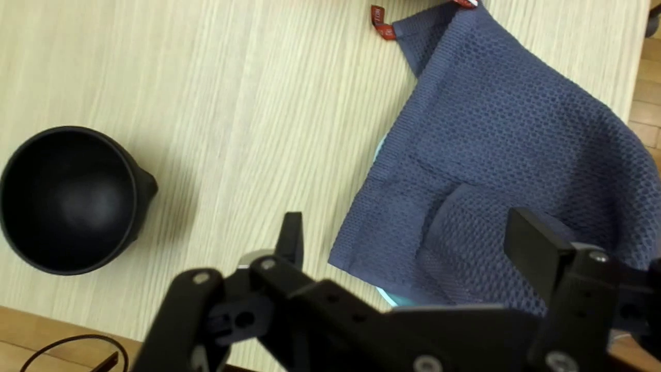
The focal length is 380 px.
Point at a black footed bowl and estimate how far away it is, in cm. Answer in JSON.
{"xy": [69, 201], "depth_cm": 35.1}
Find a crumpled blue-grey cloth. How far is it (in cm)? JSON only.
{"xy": [480, 140], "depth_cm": 31.3}
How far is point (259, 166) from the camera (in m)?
0.360
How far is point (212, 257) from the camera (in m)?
0.360
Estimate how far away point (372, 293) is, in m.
0.349
